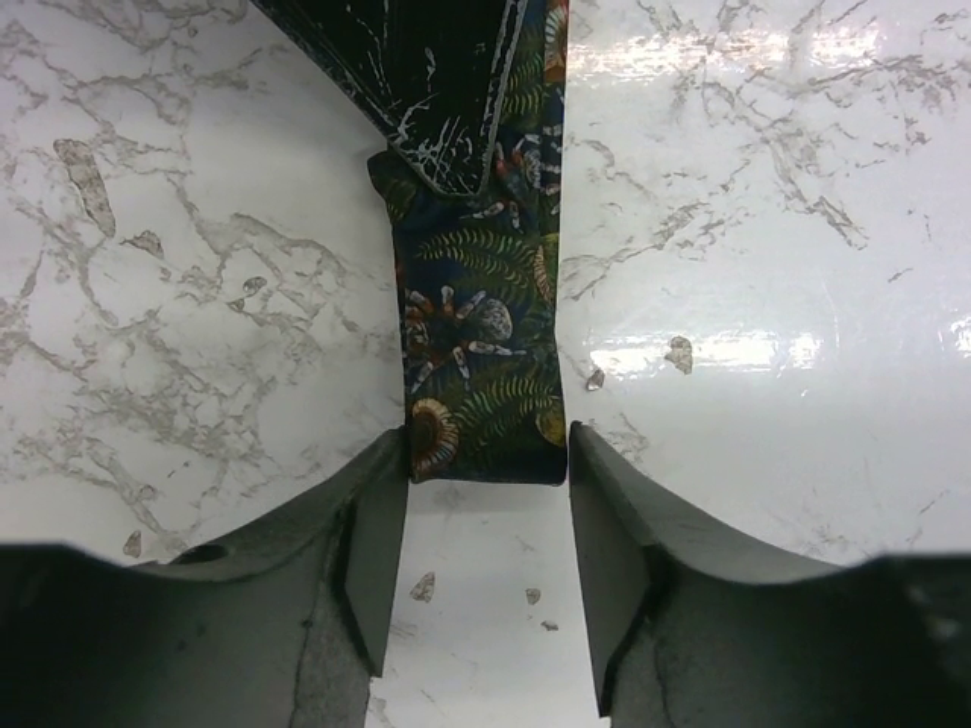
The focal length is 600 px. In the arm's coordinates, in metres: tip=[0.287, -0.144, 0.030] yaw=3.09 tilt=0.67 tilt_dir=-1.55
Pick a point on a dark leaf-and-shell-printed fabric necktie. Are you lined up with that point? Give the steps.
Dark leaf-and-shell-printed fabric necktie: at (474, 258)
Spot straight below the gripper: (487, 441)
Offset right in the image ≈ -0.003 m
Offset up in the image ≈ 0.045 m
Image right, in the arm's axes = (cos(yaw), sin(yaw)) = (cos(3.09), sin(3.09)) = (-0.999, 0.052)
Image up, in the arm's axes = (-sin(yaw), cos(yaw)) = (-0.052, -0.999)
Move = offset right * image right + offset up * image up = -0.003 * (-0.999, 0.052) + 0.045 * (-0.052, -0.999) = (0.001, -0.045) m
New position = tip + move = (0.287, -0.144) + (0.001, -0.045) = (0.288, -0.189) m
Length of the move = sqrt(0.001^2 + (-0.045)^2) = 0.045 m
Lined up (within 0.02 m)? 0.045 >= 0.02, so no
